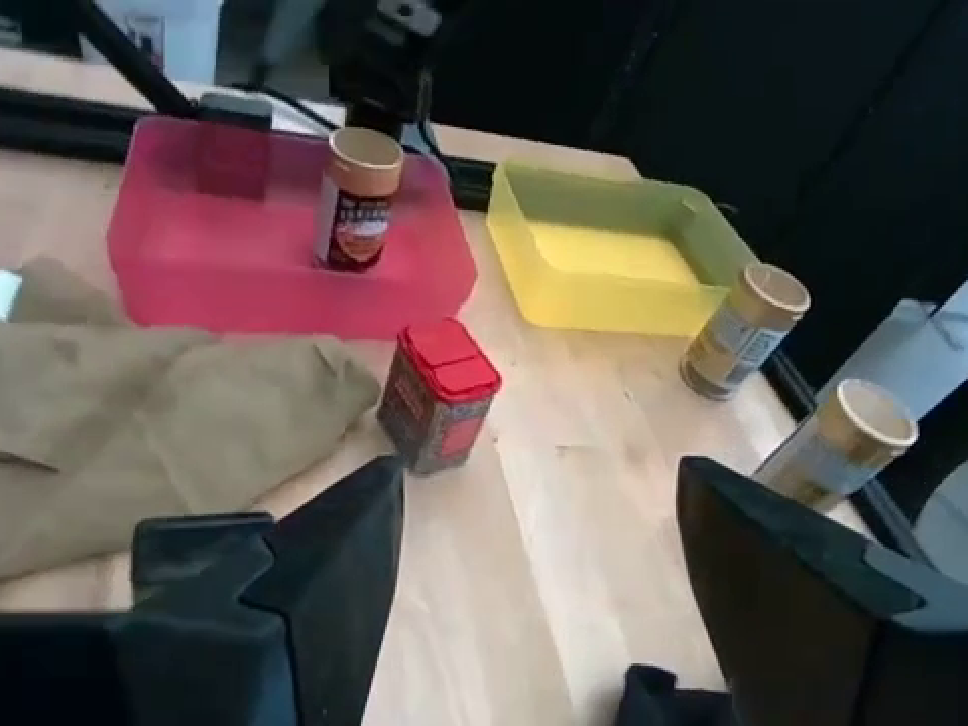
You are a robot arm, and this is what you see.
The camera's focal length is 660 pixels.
The cylinder lies to the gripper's left.
Along where the gripper points, the separation between its tips and the cylinder is 41.0 cm.
